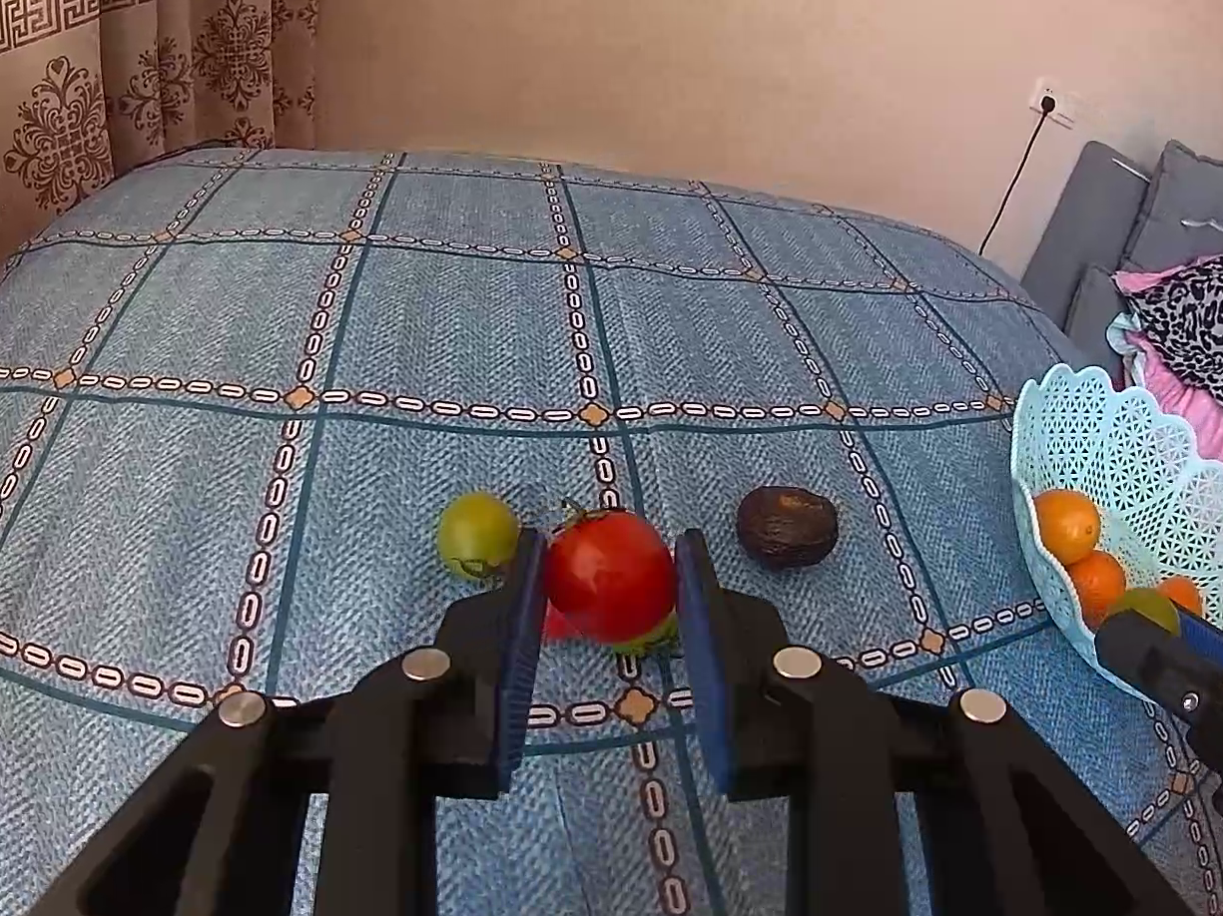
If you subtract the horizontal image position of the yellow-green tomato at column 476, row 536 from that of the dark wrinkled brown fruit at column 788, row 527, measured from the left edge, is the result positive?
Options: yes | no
yes
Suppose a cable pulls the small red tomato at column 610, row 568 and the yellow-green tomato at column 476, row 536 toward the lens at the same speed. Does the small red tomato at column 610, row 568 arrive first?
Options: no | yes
yes
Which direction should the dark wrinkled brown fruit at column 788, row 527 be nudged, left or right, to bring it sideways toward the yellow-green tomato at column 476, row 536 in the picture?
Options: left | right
left
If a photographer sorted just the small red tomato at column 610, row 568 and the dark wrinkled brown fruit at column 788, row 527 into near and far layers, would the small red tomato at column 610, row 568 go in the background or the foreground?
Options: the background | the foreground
the foreground
